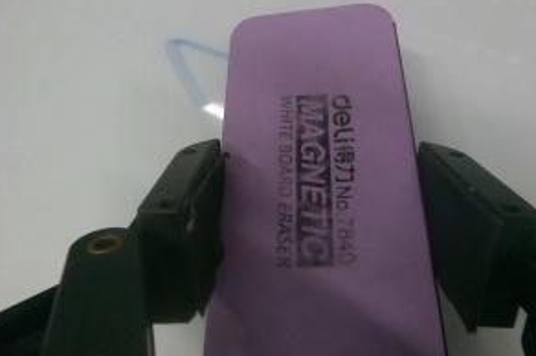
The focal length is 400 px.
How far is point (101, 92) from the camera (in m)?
0.161
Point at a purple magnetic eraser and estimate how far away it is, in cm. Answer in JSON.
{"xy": [323, 305], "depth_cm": 7.7}
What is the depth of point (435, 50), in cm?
14.3
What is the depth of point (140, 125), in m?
0.150
